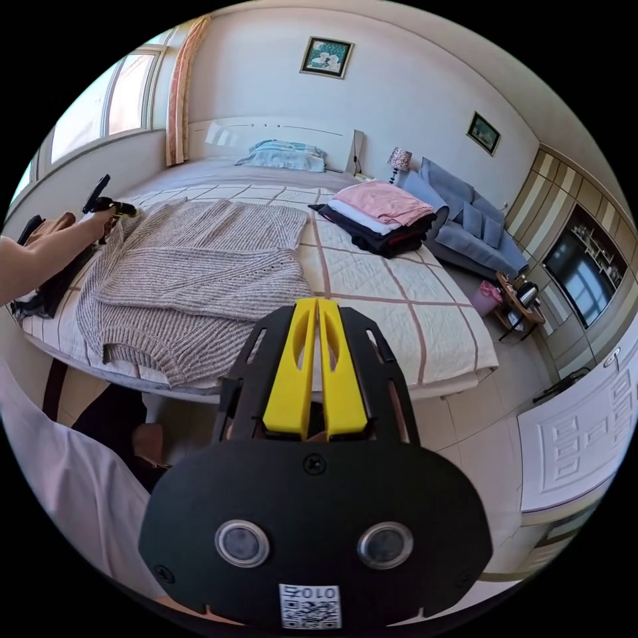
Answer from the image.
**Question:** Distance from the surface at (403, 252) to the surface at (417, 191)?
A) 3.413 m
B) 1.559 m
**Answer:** B)

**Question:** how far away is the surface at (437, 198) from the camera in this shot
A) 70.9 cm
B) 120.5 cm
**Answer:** B)

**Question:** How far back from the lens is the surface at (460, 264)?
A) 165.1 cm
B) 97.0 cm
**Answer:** A)

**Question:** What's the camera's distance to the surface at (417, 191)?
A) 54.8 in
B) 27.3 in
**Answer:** A)

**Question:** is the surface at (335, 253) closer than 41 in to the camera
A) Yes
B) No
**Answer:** A)

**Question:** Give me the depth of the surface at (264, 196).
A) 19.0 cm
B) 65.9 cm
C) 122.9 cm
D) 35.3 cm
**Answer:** B)

